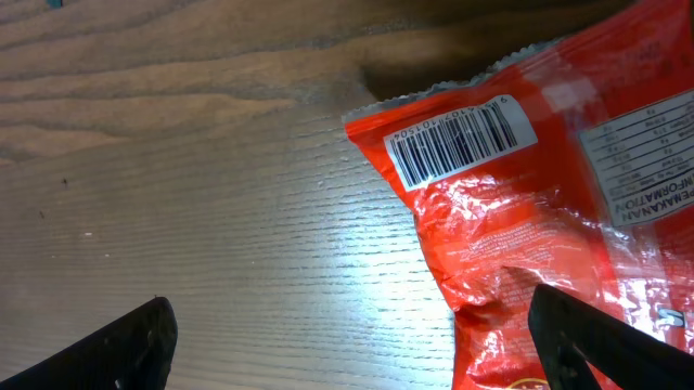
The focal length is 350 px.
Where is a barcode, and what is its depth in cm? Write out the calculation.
Pixel: (473, 134)
Endpoints: (395, 165), (524, 114)
Apparent size = sqrt((524 - 395)^2 + (165 - 114)^2) = 139 px
Real size ≈ 4.3 cm
Distance from the camera = focal length * real size / apparent size = 350 * 4.3 / 139 = 10.8 cm
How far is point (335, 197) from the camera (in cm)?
16.8
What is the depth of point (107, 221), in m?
0.214
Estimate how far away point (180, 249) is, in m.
0.206
